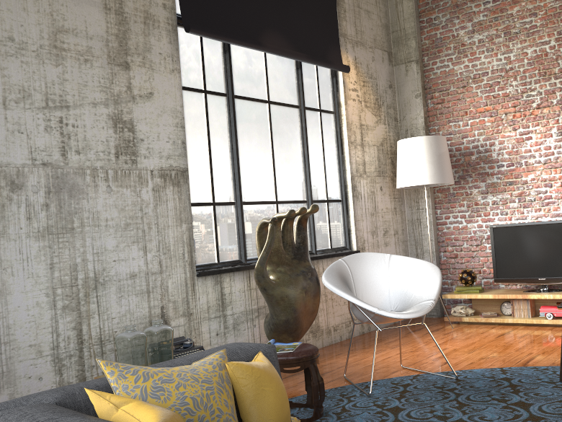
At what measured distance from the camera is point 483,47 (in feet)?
25.5

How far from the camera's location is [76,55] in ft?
15.8

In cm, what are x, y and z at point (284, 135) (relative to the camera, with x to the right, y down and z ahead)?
(4, -79, 676)

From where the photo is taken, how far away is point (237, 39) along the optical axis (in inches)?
235

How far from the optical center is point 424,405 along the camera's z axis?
4347 millimetres

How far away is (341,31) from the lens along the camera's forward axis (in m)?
7.58

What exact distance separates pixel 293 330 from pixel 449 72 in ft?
14.0

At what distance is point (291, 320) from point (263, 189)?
1520 mm

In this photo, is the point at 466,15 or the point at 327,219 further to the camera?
the point at 466,15

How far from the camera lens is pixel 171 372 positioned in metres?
2.02

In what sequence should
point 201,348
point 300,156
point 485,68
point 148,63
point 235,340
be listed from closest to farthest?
point 201,348
point 148,63
point 235,340
point 300,156
point 485,68

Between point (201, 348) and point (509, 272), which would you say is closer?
point (201, 348)

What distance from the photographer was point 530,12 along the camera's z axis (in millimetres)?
7404

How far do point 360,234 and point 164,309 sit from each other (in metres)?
3.03

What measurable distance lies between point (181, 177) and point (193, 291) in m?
0.98

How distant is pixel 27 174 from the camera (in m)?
4.44

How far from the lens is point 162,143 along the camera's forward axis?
536 centimetres

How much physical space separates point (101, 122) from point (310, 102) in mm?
2848

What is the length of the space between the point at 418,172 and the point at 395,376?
287 centimetres

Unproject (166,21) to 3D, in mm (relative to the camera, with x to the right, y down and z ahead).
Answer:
(-971, -1615, 5502)

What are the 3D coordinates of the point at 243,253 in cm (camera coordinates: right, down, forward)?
(-36, 41, 610)

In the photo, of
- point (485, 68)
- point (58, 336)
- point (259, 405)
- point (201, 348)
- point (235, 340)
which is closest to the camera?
point (259, 405)

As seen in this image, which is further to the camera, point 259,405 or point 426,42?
point 426,42
